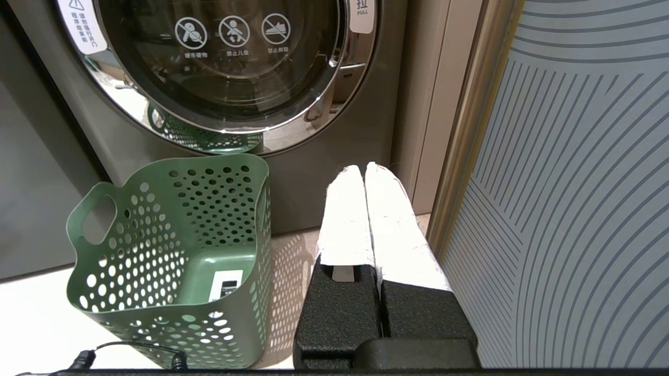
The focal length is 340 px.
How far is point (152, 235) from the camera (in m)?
0.736
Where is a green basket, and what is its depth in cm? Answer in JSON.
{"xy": [186, 238], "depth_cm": 84.5}
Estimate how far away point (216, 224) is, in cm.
84.7
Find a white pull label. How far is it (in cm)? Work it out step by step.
Position in the image: (80, 17)
Edge pixels: (67, 29), (96, 19)
Span in the image = √((96 − 67)² + (29 − 19)²) = 31 px
True span ≈ 5.1 cm
Distance from the camera = focal length × true span ÷ span in the image = 340 × 5.1 ÷ 31 = 55.9 cm
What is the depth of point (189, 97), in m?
0.653
